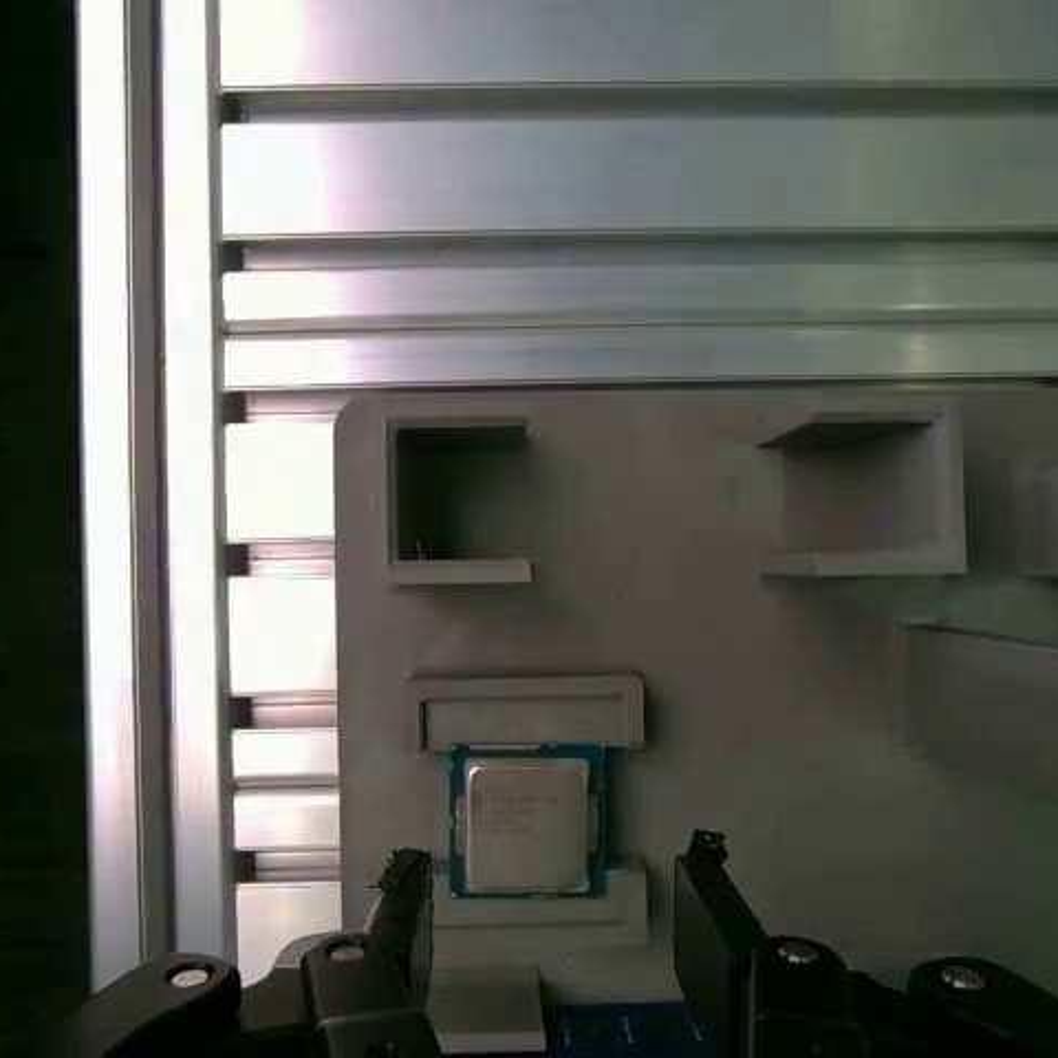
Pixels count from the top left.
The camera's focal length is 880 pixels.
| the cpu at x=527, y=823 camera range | 20.8 cm |
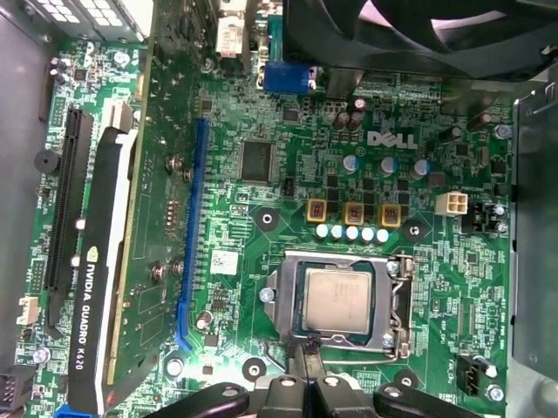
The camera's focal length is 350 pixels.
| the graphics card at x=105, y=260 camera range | 10.4 cm |
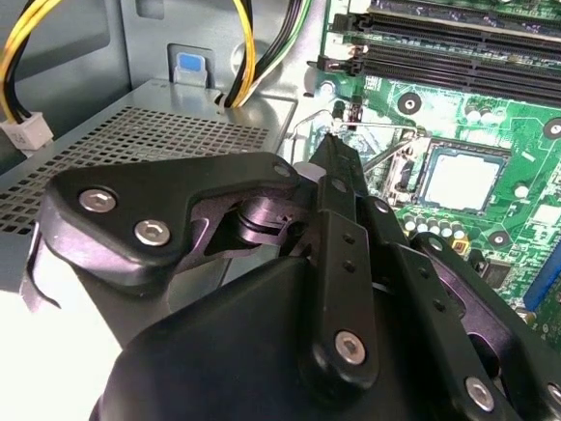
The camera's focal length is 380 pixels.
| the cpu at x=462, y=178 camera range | 21.0 cm |
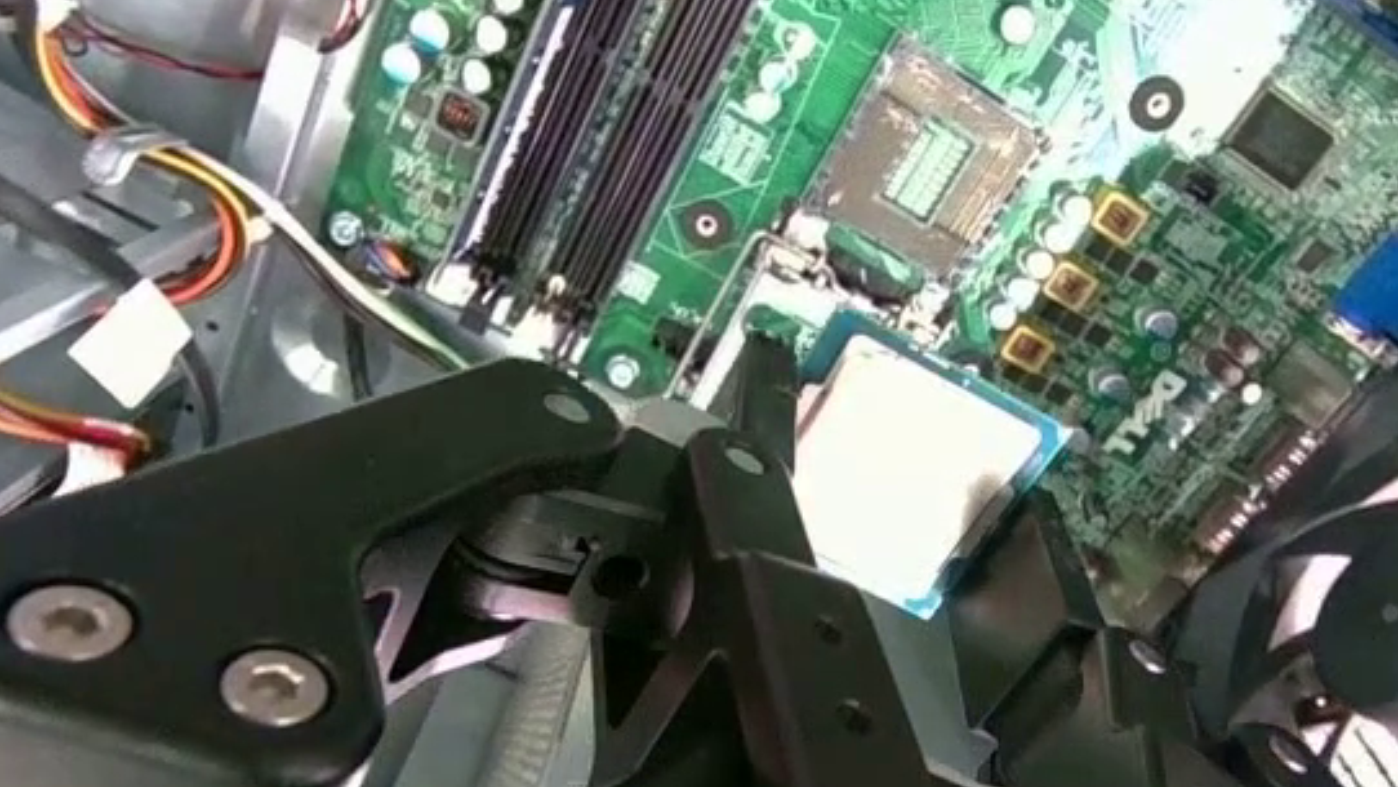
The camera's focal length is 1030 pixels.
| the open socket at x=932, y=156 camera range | 23.1 cm |
